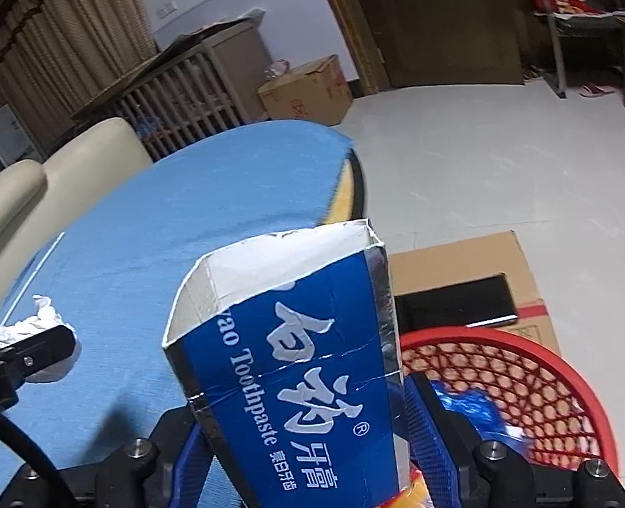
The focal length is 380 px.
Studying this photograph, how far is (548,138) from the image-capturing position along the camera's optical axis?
137.8cm

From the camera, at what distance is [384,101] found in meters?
2.325

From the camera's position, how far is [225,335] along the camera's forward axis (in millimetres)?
81

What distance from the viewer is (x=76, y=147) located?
0.938 m

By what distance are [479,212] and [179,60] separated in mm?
1852

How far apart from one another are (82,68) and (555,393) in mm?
3906

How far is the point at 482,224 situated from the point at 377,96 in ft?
5.288

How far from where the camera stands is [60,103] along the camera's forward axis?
3026 mm

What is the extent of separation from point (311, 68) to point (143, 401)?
2.314 metres

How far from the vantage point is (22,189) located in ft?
2.459

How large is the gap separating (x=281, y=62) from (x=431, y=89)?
103.5cm

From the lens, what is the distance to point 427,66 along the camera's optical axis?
2.196m

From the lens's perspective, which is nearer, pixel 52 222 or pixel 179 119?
pixel 52 222

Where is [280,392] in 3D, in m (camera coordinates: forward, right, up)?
(0.085, -0.008, -0.033)

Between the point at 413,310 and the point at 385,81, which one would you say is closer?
the point at 413,310

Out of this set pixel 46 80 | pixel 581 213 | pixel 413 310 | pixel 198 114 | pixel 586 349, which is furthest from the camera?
pixel 46 80

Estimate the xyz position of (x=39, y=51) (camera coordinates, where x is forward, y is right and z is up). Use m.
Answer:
(2.602, -2.708, 2.082)

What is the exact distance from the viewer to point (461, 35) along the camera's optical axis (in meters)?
1.898

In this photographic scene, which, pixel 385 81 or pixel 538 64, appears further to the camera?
pixel 385 81

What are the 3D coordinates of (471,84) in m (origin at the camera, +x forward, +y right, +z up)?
(2.099, 1.020, 1.108)

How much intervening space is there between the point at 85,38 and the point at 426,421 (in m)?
3.745

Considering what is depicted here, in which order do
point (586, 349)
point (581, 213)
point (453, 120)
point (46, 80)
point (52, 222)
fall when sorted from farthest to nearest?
1. point (46, 80)
2. point (453, 120)
3. point (581, 213)
4. point (52, 222)
5. point (586, 349)

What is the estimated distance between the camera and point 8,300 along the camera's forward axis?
67.6 centimetres
